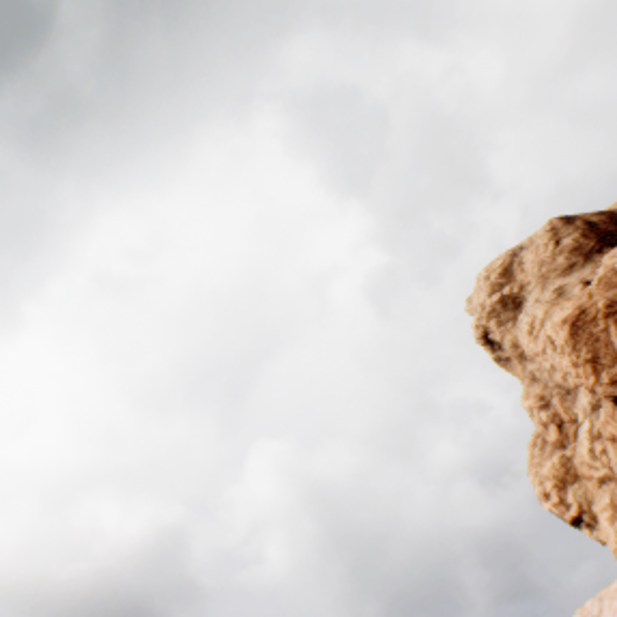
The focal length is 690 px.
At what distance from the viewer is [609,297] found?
2555cm

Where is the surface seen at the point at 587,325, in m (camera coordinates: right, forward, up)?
(9.70, 25.69, -0.41)

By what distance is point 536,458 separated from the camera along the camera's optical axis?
32.4 metres

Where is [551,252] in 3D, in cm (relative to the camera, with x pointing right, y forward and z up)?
(1277, 3821, 319)

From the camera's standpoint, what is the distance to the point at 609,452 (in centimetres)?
2629

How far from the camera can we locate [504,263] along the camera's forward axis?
1602 inches

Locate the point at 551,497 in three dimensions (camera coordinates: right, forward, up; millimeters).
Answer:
(10129, 31170, -7645)

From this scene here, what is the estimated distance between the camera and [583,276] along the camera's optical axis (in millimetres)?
36540

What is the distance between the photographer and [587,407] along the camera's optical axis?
28851 millimetres

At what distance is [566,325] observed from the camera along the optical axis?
2607 centimetres

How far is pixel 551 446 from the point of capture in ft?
104

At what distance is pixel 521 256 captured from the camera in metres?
40.1
